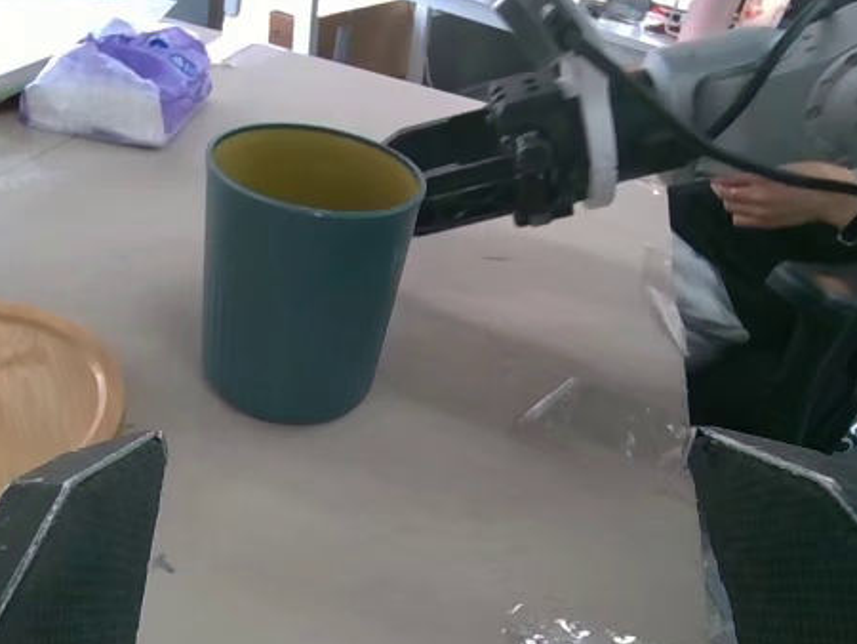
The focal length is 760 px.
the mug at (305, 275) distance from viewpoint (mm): 250
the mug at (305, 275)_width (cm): 6.9
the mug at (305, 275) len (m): 0.113
